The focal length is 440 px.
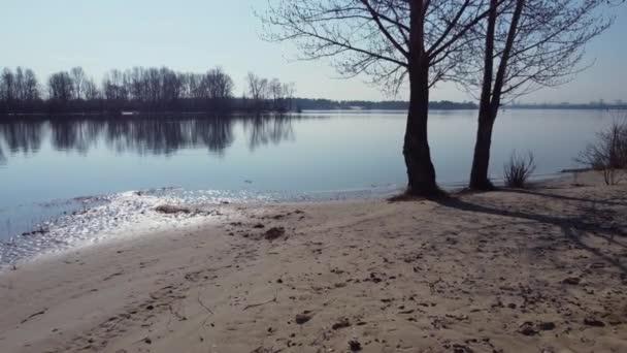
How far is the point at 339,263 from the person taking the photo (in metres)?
5.76

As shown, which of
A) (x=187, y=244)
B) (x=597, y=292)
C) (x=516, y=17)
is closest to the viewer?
(x=597, y=292)

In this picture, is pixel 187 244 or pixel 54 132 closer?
pixel 187 244

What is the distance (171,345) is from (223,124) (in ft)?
203

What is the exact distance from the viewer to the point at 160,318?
4875mm

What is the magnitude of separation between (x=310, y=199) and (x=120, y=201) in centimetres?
588

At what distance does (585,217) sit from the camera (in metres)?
7.21

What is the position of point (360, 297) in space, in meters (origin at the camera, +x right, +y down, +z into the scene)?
(0.48, 1.25, 4.56)

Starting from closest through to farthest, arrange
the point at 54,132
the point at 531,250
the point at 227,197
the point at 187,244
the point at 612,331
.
the point at 612,331 < the point at 531,250 < the point at 187,244 < the point at 227,197 < the point at 54,132

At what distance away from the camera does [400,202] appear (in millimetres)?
9938

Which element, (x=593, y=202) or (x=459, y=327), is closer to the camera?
(x=459, y=327)

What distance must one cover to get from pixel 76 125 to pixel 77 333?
2477 inches

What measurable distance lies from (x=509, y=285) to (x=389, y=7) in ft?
23.7

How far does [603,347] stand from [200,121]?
7114cm

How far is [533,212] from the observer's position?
7.82 meters

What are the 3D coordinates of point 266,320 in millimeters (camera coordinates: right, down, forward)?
(-457, 1402, 4316)

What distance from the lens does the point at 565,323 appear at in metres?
3.69

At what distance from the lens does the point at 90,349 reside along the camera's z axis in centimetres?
439

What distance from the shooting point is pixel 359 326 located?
3.89 metres

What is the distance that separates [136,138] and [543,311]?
132 ft

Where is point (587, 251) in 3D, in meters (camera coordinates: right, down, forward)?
(3.38, 0.92, 5.47)

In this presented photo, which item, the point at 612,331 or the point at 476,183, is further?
the point at 476,183

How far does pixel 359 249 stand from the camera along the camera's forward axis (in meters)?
6.36
